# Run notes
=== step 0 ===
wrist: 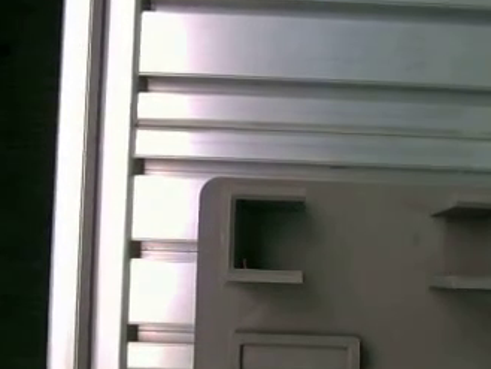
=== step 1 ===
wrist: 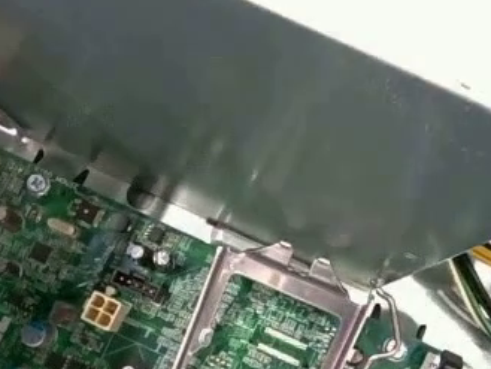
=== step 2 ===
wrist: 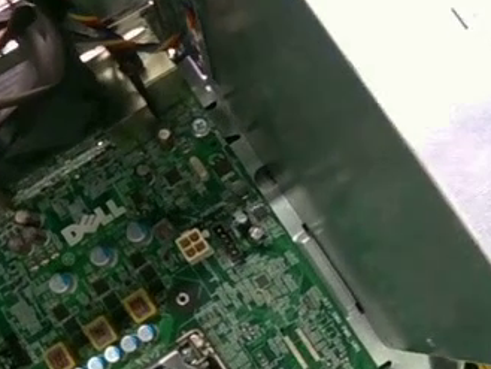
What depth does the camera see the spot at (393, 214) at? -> 12.9 cm
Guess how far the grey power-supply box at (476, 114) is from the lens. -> 9.9 cm
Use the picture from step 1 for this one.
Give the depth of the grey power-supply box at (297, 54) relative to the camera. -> 7.0 cm
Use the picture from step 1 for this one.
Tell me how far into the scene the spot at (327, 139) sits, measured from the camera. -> 9.1 cm
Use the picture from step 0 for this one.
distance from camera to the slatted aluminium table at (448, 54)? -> 29.1 cm
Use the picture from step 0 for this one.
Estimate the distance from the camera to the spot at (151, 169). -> 29.3 cm
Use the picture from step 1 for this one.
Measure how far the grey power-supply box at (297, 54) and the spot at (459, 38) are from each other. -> 1.8 cm
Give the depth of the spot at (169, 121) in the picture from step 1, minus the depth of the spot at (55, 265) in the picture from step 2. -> -12.0 cm
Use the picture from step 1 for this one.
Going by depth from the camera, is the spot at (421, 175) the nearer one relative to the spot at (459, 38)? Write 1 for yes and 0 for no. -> 0
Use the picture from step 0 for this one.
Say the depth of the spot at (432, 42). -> 29.2 cm
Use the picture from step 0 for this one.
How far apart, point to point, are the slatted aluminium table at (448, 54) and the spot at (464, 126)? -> 3.6 cm
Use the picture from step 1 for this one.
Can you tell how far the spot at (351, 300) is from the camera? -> 17.3 cm
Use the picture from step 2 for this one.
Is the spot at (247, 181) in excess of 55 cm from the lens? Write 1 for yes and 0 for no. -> 0
